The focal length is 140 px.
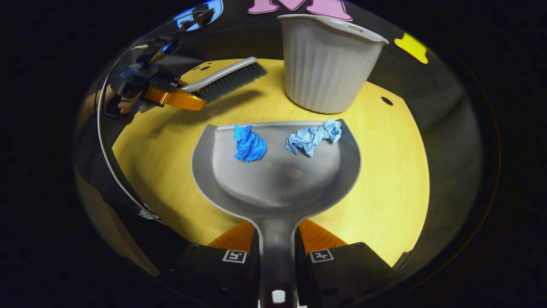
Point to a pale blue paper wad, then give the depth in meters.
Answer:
(314, 137), 0.183 meters

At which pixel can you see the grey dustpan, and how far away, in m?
(277, 179), 0.179 m

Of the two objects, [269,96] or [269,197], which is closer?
[269,197]

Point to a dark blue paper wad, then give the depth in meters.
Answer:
(249,144), 0.187 meters

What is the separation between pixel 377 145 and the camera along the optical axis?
0.700 feet

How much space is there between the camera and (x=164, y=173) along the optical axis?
20.7 cm

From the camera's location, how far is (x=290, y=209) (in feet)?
0.496

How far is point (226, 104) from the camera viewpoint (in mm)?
282

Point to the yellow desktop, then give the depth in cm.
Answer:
(384, 171), 18.8 cm

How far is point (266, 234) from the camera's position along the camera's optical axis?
98 mm

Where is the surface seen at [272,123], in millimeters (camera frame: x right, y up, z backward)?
(-3, 56, -194)

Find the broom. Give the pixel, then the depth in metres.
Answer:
(228, 79), 0.189 metres

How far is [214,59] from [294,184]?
0.752 meters

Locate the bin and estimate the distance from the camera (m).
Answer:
[327,64], 0.140 m

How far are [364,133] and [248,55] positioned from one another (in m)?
0.559

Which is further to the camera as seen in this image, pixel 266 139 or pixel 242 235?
pixel 266 139

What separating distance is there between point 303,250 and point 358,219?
0.139 metres

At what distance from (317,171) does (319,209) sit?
0.068 meters

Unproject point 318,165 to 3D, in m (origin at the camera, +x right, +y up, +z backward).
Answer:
(0.060, -0.013, -0.180)

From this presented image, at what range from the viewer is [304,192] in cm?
16.7

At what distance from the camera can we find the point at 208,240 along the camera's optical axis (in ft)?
0.499

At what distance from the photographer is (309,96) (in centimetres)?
22.1
